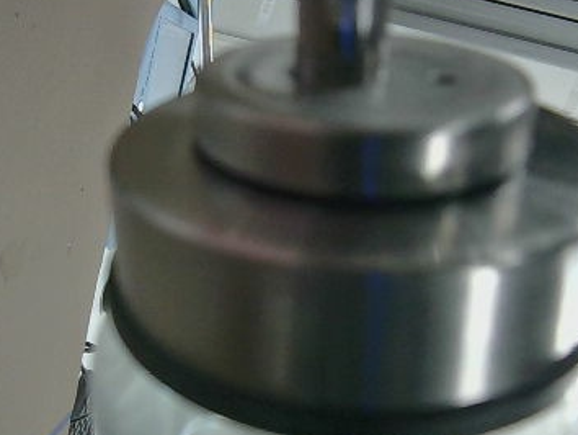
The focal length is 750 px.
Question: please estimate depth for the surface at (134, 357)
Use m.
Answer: 0.311 m.

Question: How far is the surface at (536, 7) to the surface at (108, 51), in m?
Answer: 0.283 m.

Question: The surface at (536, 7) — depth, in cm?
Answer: 50.6 cm.

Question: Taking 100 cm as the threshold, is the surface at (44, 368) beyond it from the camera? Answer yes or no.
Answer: No.

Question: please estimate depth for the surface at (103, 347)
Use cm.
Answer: 32.9 cm.

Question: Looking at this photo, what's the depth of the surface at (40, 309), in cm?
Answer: 49.6 cm.

